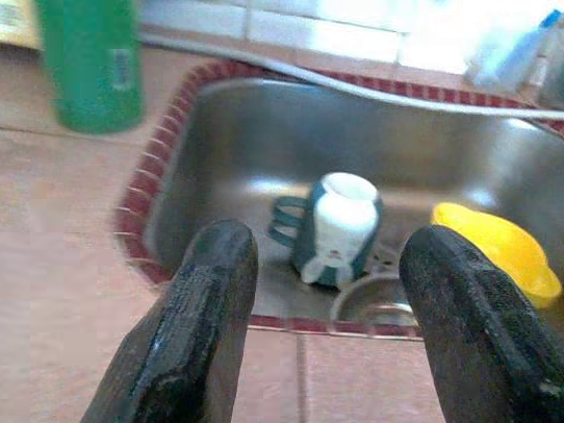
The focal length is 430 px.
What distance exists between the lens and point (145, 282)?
0.637 feet

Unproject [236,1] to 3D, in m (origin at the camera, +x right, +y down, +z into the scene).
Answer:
(-0.051, -0.236, 0.475)

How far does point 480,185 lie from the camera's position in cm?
50.9

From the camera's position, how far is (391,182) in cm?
51.4

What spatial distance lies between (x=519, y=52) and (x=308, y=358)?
17.47 inches

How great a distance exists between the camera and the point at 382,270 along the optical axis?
450 mm

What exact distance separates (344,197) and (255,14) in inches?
9.91

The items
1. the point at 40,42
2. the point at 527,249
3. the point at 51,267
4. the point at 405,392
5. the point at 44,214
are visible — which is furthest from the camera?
the point at 527,249

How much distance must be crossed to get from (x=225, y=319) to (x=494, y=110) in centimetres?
47.0

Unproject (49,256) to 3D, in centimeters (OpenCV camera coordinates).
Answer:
(-10.8, 2.1, 19.9)

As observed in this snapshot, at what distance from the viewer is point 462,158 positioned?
1.621 feet

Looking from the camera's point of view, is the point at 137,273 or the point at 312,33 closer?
the point at 137,273

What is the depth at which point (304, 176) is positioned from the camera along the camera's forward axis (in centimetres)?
49.6

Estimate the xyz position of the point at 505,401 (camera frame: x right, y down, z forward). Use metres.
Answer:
(0.033, 0.028, 0.060)

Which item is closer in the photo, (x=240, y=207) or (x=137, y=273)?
(x=137, y=273)

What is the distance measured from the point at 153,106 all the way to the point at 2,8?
12.0cm

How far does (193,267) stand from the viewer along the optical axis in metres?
0.08

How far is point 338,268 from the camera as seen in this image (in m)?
0.40

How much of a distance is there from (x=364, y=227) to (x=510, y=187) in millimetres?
228

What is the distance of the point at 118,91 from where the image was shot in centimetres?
27.5

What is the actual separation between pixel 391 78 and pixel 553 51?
0.573 feet

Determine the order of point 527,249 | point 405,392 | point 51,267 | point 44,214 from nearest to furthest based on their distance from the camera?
point 405,392
point 51,267
point 44,214
point 527,249

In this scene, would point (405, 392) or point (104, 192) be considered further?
point (104, 192)
